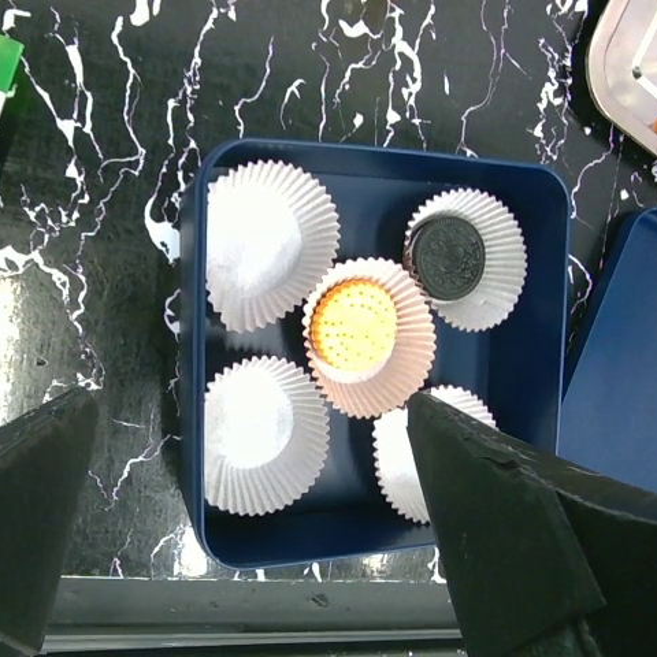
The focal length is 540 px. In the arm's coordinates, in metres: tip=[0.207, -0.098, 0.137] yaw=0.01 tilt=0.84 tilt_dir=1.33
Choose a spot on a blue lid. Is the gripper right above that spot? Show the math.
Blue lid: at (630, 409)
Spot straight below the gripper: (210, 371)
Gap right in the image ≈ 0.293 m
Gap up in the image ≈ -0.040 m
Image right, in the arm's axes = (cos(yaw), sin(yaw)) = (cos(0.01), sin(0.01)) = (1.000, 0.010)
Image up, in the arm's axes = (-sin(yaw), cos(yaw)) = (-0.010, 1.000)
Move = gap right × image right + gap up × image up = 0.293 × (1.000, 0.010) + (-0.040) × (-0.010, 1.000) = (0.293, -0.037) m
New position = tip + move = (0.207, -0.098) + (0.293, -0.037) = (0.500, -0.135) m
Length of the move = √(0.293² + (-0.037)²) = 0.295 m
Lined up (within 0.02 m)? 0.295 ≥ 0.02, so no
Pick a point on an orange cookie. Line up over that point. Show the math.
Orange cookie: at (352, 329)
Spot straight below the gripper: (210, 371)
Gap right in the image ≈ 0.081 m
Gap up in the image ≈ 0.015 m
Image right, in the arm's axes = (cos(yaw), sin(yaw)) = (cos(0.01), sin(0.01)) = (1.000, 0.010)
Image up, in the arm's axes = (-sin(yaw), cos(yaw)) = (-0.010, 1.000)
Move = gap right × image right + gap up × image up = 0.081 × (1.000, 0.010) + 0.015 × (-0.010, 1.000) = (0.081, 0.016) m
New position = tip + move = (0.207, -0.098) + (0.081, 0.016) = (0.288, -0.082) m
Length of the move = √(0.081² + 0.016²) = 0.083 m
Already lined up (within 0.02 m)? 0.083 ≥ 0.02, so no
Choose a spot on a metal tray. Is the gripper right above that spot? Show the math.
Metal tray: at (641, 69)
Spot straight below the gripper: (210, 371)
Gap right in the image ≈ 0.283 m
Gap up in the image ≈ 0.179 m
Image right, in the arm's axes = (cos(yaw), sin(yaw)) = (cos(0.01), sin(0.01)) = (1.000, 0.010)
Image up, in the arm's axes = (-sin(yaw), cos(yaw)) = (-0.010, 1.000)
Move = gap right × image right + gap up × image up = 0.283 × (1.000, 0.010) + 0.179 × (-0.010, 1.000) = (0.281, 0.182) m
New position = tip + move = (0.207, -0.098) + (0.281, 0.182) = (0.488, 0.084) m
Length of the move = √(0.281² + 0.182²) = 0.335 m
Lined up (within 0.02 m)? 0.335 ≥ 0.02, so no
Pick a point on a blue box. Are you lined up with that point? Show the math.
Blue box: at (511, 363)
Spot straight below the gripper: (210, 371)
Gap right in the image ≈ 0.176 m
Gap up in the image ≈ -0.004 m
Image right, in the arm's axes = (cos(yaw), sin(yaw)) = (cos(0.01), sin(0.01)) = (1.000, 0.010)
Image up, in the arm's axes = (-sin(yaw), cos(yaw)) = (-0.010, 1.000)
Move = gap right × image right + gap up × image up = 0.176 × (1.000, 0.010) + (-0.004) × (-0.010, 1.000) = (0.176, -0.002) m
New position = tip + move = (0.207, -0.098) + (0.176, -0.002) = (0.383, -0.100) m
Length of the move = √(0.176² + (-0.002)²) = 0.176 m
Lined up (within 0.02 m)? 0.176 ≥ 0.02, so no
